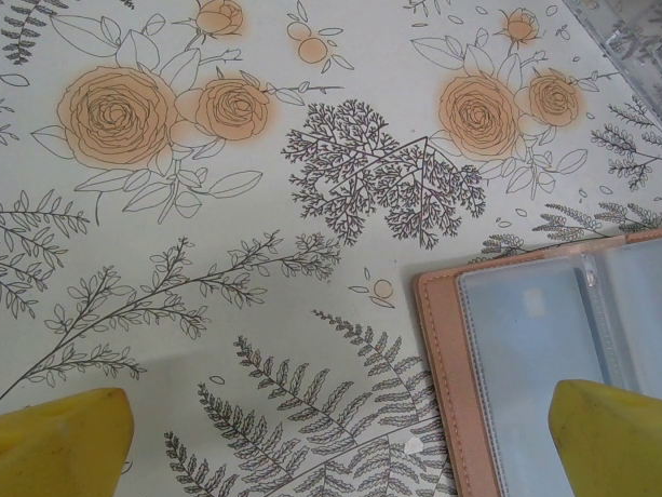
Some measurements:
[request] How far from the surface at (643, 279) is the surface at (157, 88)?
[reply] 21.3 cm
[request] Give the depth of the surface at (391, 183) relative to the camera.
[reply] 17.1 cm
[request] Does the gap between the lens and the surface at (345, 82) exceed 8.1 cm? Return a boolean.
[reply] true
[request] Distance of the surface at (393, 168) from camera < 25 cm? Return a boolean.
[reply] true
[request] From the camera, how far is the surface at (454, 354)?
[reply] 15.7 cm
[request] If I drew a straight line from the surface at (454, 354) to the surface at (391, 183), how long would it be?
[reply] 7.1 cm
